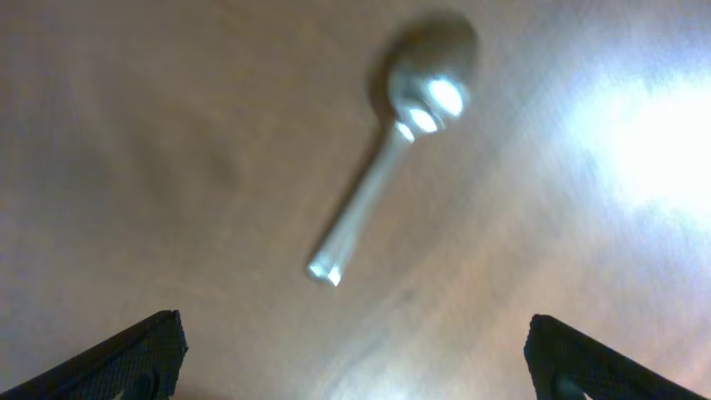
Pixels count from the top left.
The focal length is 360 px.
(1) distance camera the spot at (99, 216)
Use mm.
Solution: Its depth is about 244 millimetres.
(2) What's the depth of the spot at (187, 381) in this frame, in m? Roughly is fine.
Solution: Roughly 0.29 metres.
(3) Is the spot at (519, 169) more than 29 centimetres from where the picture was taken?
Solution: Nope.
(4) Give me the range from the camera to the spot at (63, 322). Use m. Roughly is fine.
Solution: The spot at (63, 322) sits about 0.27 metres away.
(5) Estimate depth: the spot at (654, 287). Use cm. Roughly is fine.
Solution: About 25 centimetres from the camera.
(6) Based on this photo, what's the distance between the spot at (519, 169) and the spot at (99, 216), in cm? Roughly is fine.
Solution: ~28 centimetres
